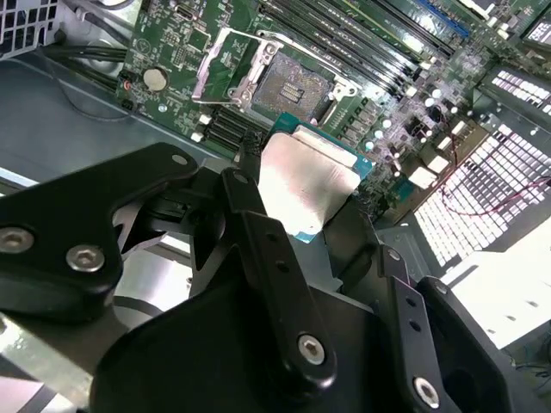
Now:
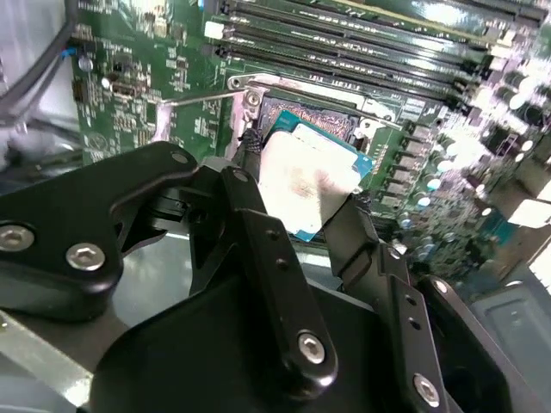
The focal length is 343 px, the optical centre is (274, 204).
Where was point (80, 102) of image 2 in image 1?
[143, 12]
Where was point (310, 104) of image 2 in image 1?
[306, 66]
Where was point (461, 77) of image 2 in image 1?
[402, 77]
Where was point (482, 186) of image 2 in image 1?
[398, 154]
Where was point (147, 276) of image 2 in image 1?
hidden
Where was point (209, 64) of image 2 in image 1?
[248, 15]
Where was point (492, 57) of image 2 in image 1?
[422, 69]
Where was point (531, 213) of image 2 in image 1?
[422, 179]
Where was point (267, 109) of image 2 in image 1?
[277, 60]
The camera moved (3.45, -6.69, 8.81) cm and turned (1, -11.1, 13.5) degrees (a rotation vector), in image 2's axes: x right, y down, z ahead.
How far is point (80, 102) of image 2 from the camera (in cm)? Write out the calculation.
In image 1: (143, 12)
Lens distortion: small
Corrected for the turn = (143, 12) rotated by (-1, 11.1, -13.5) degrees = (178, 57)
Parallax in x = 178 - 80 = 98 px
Pixels from centre = 178 - 274 = -96 px
Depth = (focal length * move right - pixels from centre * move ahead) / parallax = (343 * 3.45 - (-96) * 8.81) / 98 = (1183.35 - (-845.76)) / 98 = 2029.11 / 98 = 20.7 cm
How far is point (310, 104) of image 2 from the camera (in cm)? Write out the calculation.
In image 1: (306, 66)
Lens distortion: small
Corrected for the turn = (306, 66) rotated by (-1, 11.1, -13.5) degrees = (340, 57)
Parallax in y = 57 - 104 = -47 px
Pixels from centre = 57 - 204 = -147 px
Depth = (focal length * move down - pixels from centre * move ahead) / parallax = (343 * (-6.69) - (-147) * 8.81) / (-47) = (-2294.67 - (-1295.07)) / (-47) = -999.6 / (-47) = 21.3 cm
